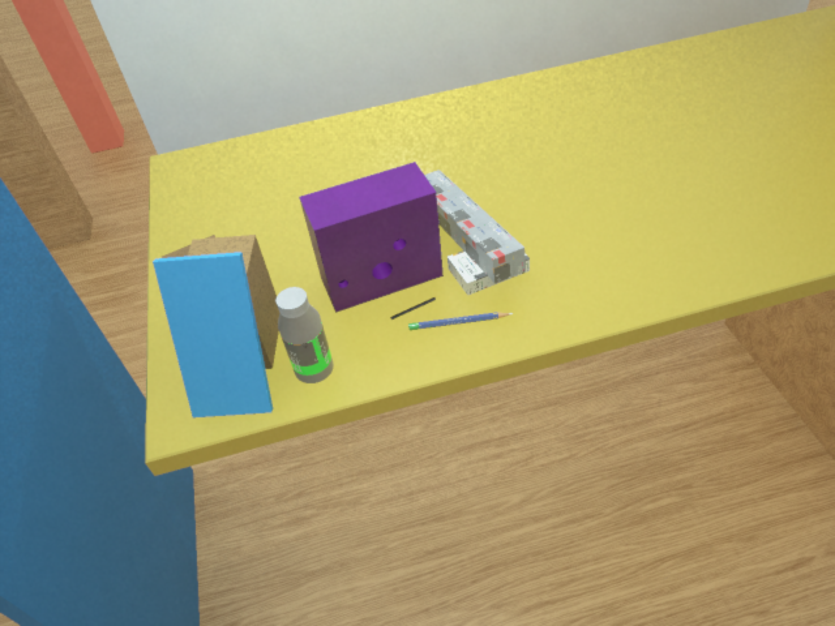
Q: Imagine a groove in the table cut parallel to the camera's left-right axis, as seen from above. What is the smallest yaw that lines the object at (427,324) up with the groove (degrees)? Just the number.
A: 5
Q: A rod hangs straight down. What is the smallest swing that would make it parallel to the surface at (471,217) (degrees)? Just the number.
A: 82
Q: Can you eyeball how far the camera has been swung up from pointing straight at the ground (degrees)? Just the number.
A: 43
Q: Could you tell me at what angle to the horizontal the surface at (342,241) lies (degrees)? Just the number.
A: 90
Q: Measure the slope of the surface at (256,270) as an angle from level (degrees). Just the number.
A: 90
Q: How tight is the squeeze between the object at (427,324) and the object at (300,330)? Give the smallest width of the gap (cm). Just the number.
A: 9
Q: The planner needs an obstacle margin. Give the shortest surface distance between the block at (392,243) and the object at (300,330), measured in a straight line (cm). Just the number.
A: 6
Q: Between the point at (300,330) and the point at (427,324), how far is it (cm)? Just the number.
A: 16
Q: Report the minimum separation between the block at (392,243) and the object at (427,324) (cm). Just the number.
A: 6
